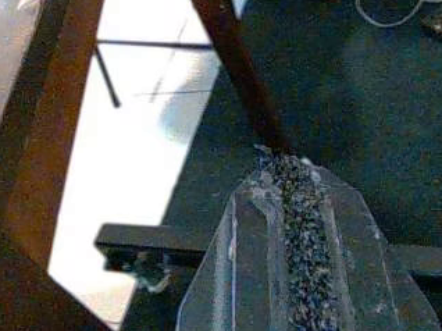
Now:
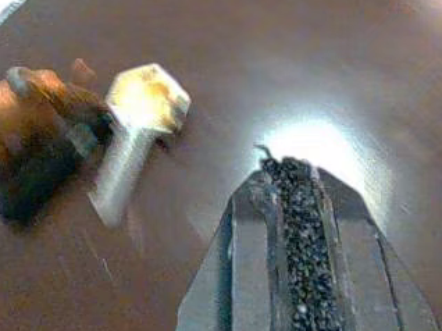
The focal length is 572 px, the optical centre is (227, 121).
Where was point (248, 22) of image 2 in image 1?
out of view
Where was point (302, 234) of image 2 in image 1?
on the gripper
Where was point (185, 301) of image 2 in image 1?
on the gripper
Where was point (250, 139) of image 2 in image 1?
out of view
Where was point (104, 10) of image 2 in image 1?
out of view
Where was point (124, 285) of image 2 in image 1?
out of view
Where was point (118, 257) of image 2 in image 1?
out of view
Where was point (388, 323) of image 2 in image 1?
on the gripper
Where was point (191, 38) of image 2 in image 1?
out of view
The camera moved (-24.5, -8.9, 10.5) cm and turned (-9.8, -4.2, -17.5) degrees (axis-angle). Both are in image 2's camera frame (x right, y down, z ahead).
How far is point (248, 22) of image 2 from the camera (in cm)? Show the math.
Match in image 1: out of view, so can't triangulate
Depth by eye ≈ 20.6 cm
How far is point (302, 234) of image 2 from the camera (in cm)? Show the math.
Match in image 1: it moves with the camera, so can't triangulate
Depth by eye ≈ 8.4 cm
